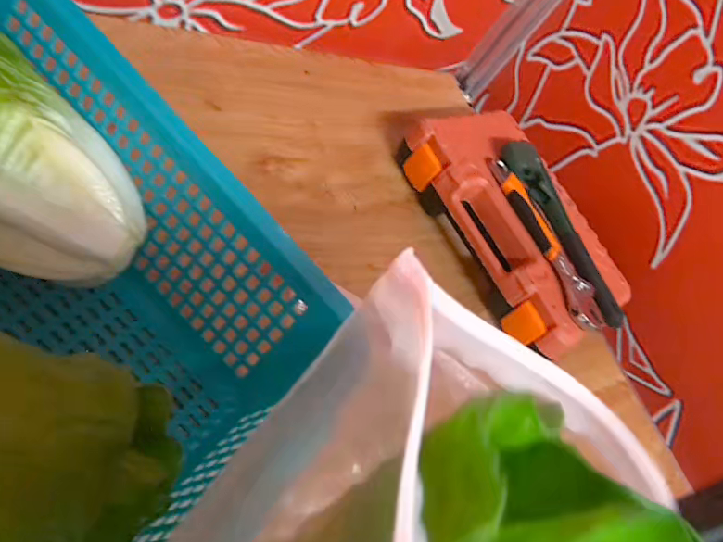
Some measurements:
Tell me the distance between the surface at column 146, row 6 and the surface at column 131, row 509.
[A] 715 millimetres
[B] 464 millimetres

[B] 464 millimetres

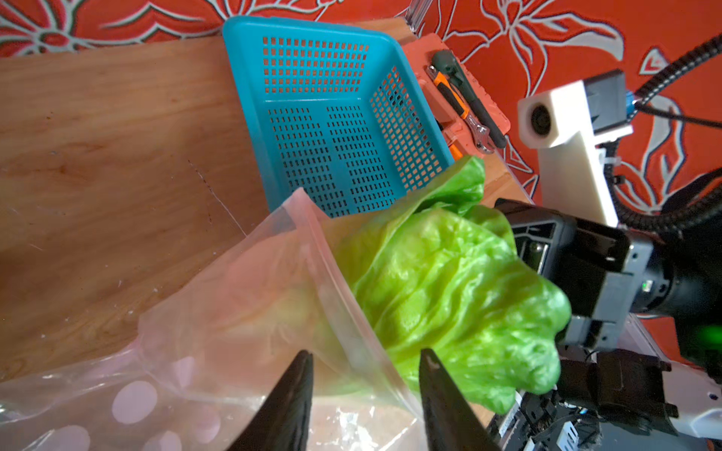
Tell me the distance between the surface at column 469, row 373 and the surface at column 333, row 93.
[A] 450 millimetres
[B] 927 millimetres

[A] 450 millimetres

